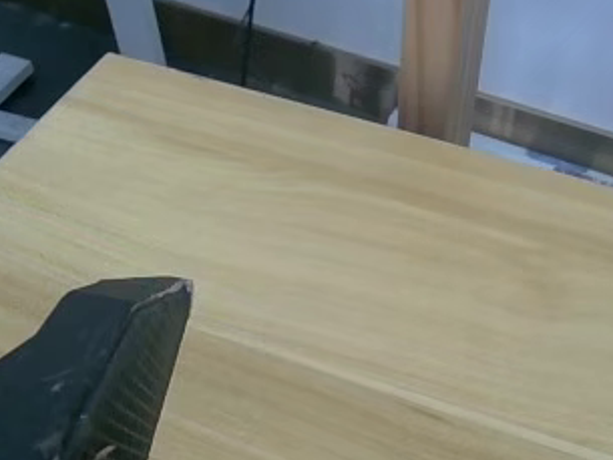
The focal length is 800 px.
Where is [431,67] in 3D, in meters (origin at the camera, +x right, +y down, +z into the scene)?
(0.049, -0.063, 0.313)

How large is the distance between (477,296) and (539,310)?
0.021 metres

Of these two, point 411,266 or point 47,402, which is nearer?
point 47,402

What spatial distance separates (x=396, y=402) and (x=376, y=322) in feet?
0.108

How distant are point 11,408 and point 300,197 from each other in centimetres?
24.6

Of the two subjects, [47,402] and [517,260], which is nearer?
[47,402]

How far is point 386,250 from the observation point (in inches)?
11.17

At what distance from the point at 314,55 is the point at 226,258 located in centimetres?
95.9

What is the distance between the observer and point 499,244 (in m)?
0.275

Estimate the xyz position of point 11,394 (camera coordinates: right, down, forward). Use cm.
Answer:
(-2.5, 1.4, 6.8)

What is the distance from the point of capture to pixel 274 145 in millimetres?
333

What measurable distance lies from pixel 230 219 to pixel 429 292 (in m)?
0.085

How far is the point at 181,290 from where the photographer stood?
0.099 metres

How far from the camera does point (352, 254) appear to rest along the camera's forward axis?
285 millimetres

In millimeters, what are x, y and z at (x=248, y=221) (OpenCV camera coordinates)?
(-22, -2, 305)

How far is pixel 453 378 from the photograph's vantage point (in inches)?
9.33

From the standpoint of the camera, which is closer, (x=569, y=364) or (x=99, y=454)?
(x=99, y=454)

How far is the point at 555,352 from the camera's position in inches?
9.29

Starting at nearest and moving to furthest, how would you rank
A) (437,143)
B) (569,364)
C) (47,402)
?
(47,402)
(569,364)
(437,143)

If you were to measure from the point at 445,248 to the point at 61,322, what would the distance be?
213 millimetres

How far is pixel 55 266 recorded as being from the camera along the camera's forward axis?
290mm

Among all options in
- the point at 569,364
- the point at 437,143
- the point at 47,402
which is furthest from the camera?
the point at 437,143

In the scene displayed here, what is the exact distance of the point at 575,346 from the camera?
23.6cm
